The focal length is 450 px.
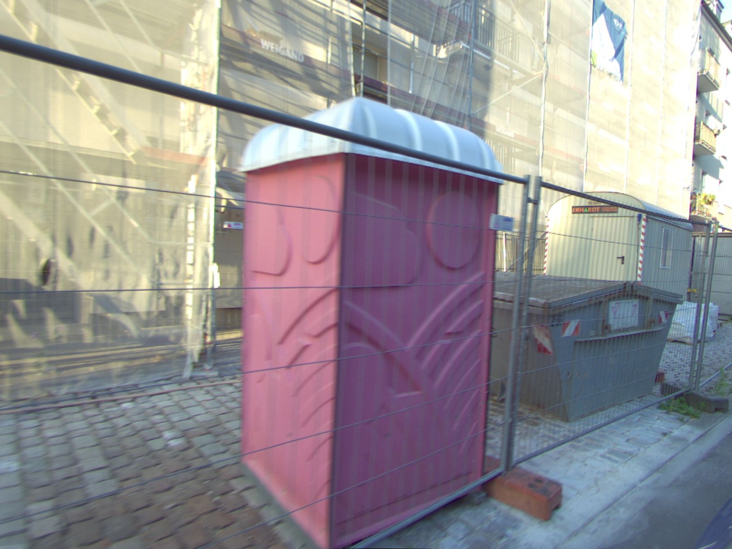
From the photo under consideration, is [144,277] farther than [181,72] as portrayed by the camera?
Yes

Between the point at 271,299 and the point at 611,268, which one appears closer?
the point at 271,299

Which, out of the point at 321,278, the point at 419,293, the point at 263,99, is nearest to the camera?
the point at 263,99

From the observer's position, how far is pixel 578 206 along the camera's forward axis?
9.95 meters

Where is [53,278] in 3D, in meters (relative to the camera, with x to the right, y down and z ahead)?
(-3.01, 0.04, 4.49)

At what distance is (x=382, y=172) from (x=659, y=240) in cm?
950

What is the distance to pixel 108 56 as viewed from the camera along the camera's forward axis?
121 centimetres

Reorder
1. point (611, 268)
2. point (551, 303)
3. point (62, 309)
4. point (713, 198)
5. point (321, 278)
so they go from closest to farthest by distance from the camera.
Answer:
point (321, 278) → point (551, 303) → point (62, 309) → point (611, 268) → point (713, 198)

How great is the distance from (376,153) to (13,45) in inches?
53.0

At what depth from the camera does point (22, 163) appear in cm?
613

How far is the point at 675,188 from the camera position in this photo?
18.3m

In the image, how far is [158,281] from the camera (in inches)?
200

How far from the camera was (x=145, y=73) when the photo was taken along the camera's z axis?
4.12ft

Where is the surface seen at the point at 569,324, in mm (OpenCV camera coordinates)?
(1854, 434, 4076)

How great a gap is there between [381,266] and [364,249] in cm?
16

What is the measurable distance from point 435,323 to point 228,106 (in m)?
4.12

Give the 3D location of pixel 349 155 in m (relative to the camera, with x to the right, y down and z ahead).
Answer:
(-0.08, -0.53, 2.11)

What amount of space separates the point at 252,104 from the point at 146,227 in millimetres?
4147

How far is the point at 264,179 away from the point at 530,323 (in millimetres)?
2699

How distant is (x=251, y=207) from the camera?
9.79ft

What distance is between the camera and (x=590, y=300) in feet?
13.9

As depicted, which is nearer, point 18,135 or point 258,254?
point 258,254

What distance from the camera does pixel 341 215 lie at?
215 cm
